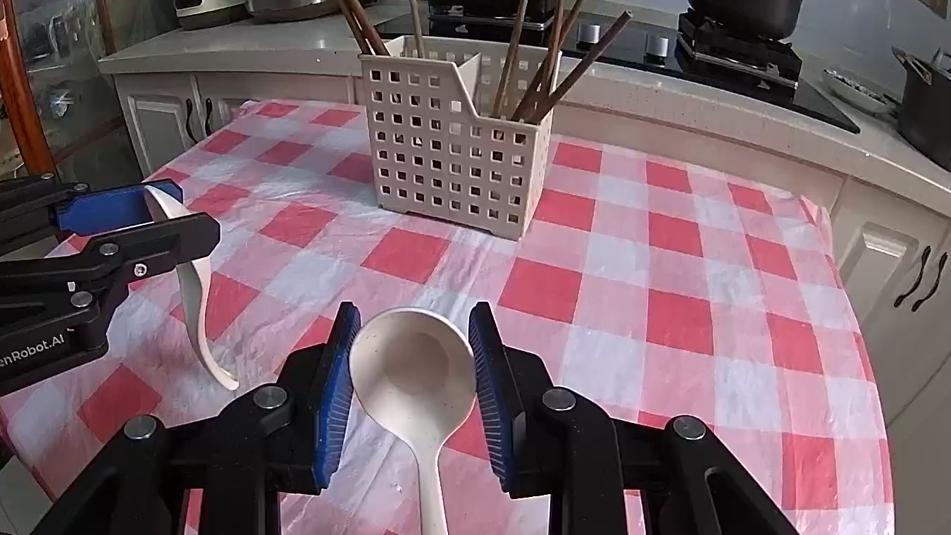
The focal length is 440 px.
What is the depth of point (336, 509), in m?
0.185
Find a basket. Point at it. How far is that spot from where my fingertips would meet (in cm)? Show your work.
Where the fingertips would meet: at (417, 331), depth: about 12.9 cm
Basket: at (452, 163), depth: about 34.9 cm
Ahead = object depth - fingertip depth = 34.9 - 12.9 = 22.0 cm
Right of the fingertips: about 3.0 cm
Down from the fingertips: about -7.6 cm
Distance = sqrt(ahead^2 + right^2 + down^2) = sqrt(22.0^2 + 3.0^2 + (-7.6)^2) = 23.5 cm
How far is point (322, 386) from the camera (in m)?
0.086
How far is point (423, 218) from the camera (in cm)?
39.8
